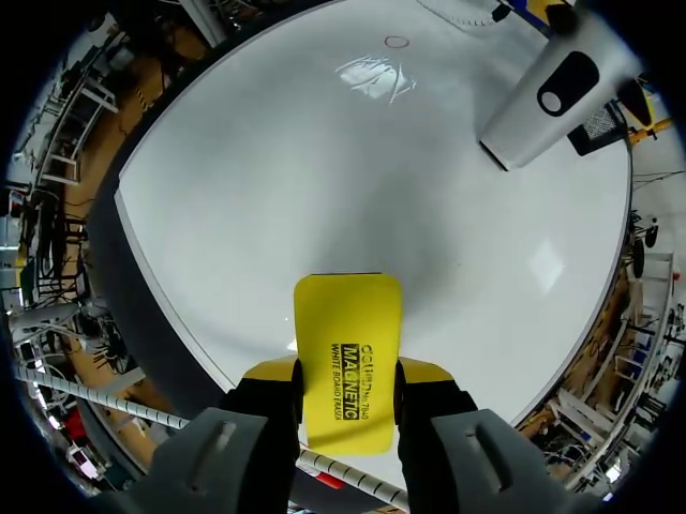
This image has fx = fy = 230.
Looking through the camera, the spot at pixel <442, 123> is about 160mm away.
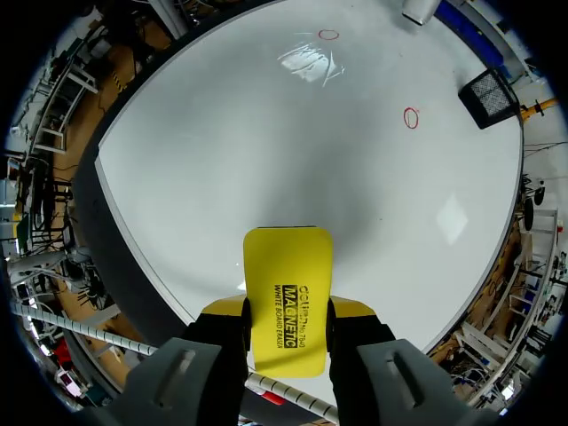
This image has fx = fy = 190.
Looking through the camera, the spot at pixel <153, 189> is about 168mm away.
